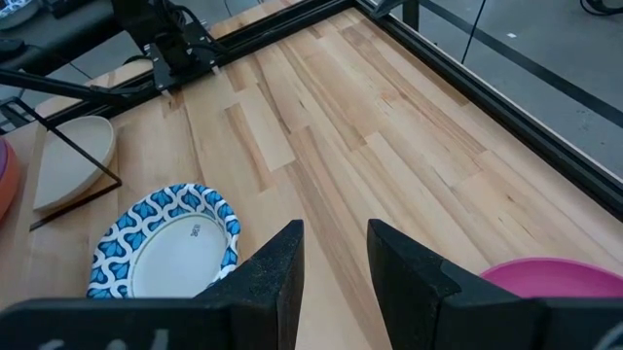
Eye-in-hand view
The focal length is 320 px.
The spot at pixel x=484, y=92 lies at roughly 42 centimeters from the camera.
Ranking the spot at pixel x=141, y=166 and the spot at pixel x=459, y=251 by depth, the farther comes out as the spot at pixel x=141, y=166.
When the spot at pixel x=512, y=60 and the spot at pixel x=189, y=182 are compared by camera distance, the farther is the spot at pixel x=512, y=60.
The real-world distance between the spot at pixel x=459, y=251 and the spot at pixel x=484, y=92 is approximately 23 centimeters.
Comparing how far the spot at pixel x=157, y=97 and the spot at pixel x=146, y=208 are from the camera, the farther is the spot at pixel x=157, y=97.
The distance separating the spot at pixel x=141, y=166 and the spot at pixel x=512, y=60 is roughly 183 centimeters.
